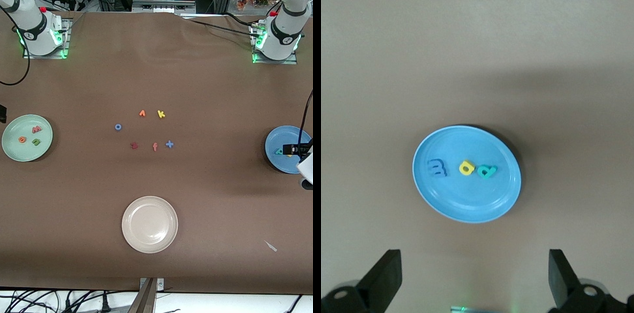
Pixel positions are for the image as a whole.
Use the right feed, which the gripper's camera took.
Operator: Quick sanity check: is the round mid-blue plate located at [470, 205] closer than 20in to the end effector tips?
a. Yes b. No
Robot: a
